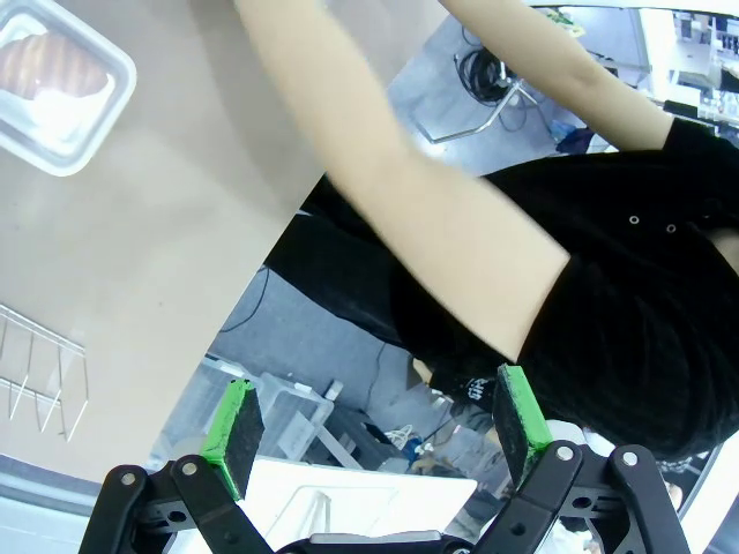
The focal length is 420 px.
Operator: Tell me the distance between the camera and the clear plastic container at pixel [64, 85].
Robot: I'd estimate 0.291m.
